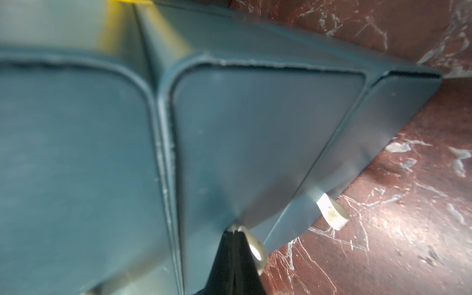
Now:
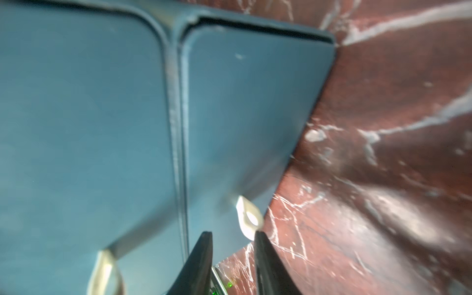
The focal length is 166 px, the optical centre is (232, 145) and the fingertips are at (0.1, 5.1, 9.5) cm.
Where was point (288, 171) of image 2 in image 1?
[360, 175]
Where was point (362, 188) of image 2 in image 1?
[445, 194]
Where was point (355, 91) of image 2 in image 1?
[451, 116]
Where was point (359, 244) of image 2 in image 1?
[435, 239]
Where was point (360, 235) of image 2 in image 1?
[437, 232]
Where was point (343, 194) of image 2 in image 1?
[422, 198]
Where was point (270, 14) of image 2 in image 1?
[359, 42]
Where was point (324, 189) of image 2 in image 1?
[400, 192]
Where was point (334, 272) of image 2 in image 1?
[401, 262]
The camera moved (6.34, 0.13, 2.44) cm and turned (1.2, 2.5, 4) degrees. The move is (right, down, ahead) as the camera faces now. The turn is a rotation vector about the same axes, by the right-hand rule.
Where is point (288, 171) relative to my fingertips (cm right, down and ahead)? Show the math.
Same point in image 1: (360, 175)
Lens distortion: small
Corrected for the turn = (360, 175) rotated by (-1.2, -2.5, -4) degrees = (351, 169)
Shift in x = 351 − 288 = 63 px
Pixels from centre = 351 − 232 = 119 px
Depth = (focal length × move right − pixels from centre × move ahead) ÷ shift = (166 × 6.34 − 119 × 2.44) ÷ 63 = (1052.44 − 290.36) ÷ 63 = 762.08 ÷ 63 = 12.1 cm
Right of the camera = (x − centre x) × depth ÷ focal length = (288 − 232) × 12.1 ÷ 166 = 4.1 cm
Down from the camera = (y − centre y) × depth ÷ focal length = (171 − 145) × 12.1 ÷ 166 = 1.9 cm
From the fingertips = (right, down, depth) − fingertips = (4.1, 1.9, 12.1) − (0.1, 5.1, 9.5) = (4.0, -3.2, 2.6) cm
Would closing now pinch that exact spot? no
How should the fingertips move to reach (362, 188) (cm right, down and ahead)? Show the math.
Same point in image 1: (445, 194)
Lens distortion: small
Corrected for the turn = (445, 194) rotated by (-1.2, -2.5, -4) degrees = (431, 181)
Shift in x = 431 − 362 = 69 px
Pixels from centre = 431 − 232 = 199 px
Depth = (focal length × move right − pixels from centre × move ahead) ÷ shift = (166 × 6.34 − 199 × 2.44) ÷ 69 = (1052.44 − 485.56) ÷ 69 = 566.88 ÷ 69 = 8.2 cm
Right of the camera = (x − centre x) × depth ÷ focal length = (362 − 232) × 8.2 ÷ 166 = 6.4 cm
Down from the camera = (y − centre y) × depth ÷ focal length = (188 − 145) × 8.2 ÷ 166 = 2.1 cm
From the fingertips = (right, down, depth) − fingertips = (6.4, 2.1, 8.2) − (0.1, 5.1, 9.5) = (6.3, -3.0, -1.3) cm
Would closing now pinch that exact spot? no
